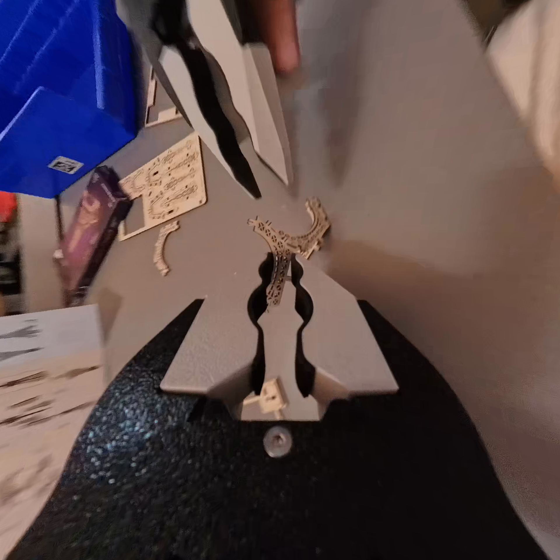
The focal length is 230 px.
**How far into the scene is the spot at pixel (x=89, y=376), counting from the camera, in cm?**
Roughly 32.2cm from the viewpoint.

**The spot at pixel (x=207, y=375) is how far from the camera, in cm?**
It's roughly 6.7cm from the lens.

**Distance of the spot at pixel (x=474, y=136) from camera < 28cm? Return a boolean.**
true

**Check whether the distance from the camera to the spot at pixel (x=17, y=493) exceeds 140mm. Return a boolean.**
true

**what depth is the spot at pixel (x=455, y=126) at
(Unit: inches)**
I'd say 6.5in.

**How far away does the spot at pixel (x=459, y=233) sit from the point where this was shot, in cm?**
Looks like 16.2cm.

